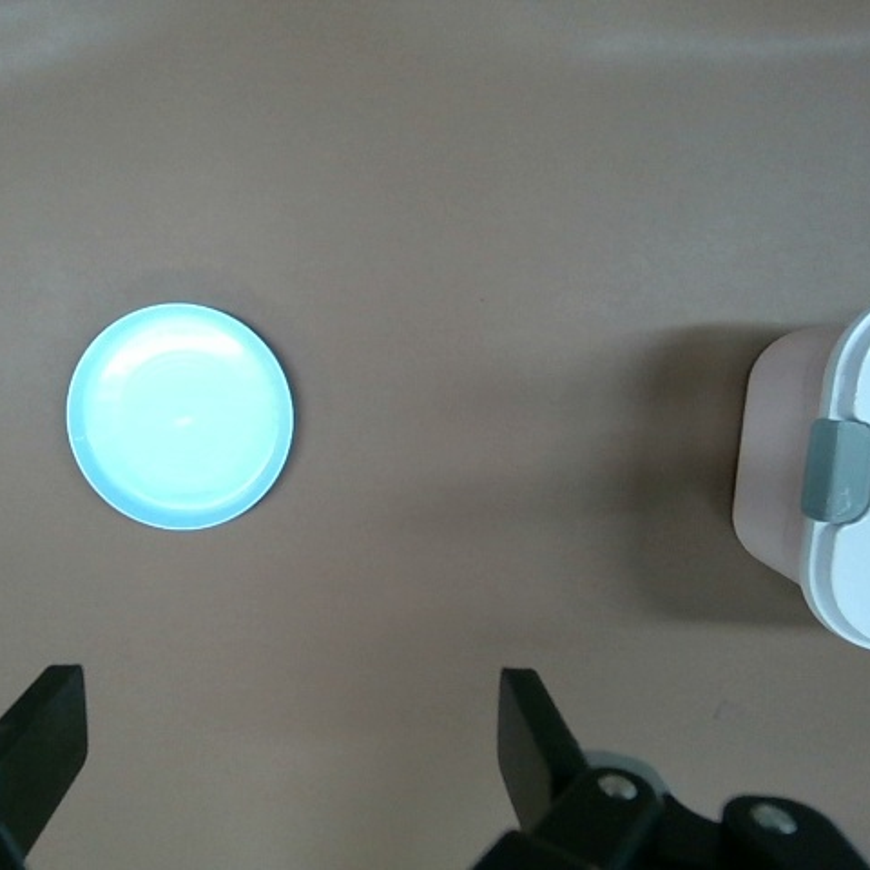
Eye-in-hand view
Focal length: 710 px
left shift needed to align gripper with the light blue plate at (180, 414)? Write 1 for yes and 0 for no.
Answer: 1
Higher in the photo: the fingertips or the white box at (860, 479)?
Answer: The white box at (860, 479)
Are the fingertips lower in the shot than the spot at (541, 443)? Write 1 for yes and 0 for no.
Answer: 1
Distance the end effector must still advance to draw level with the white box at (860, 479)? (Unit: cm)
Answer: Roughly 27.6 centimeters
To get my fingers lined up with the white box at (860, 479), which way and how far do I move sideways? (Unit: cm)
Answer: 34.0 centimeters right
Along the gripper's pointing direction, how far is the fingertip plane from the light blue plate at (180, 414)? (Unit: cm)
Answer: Roughly 42.8 centimeters
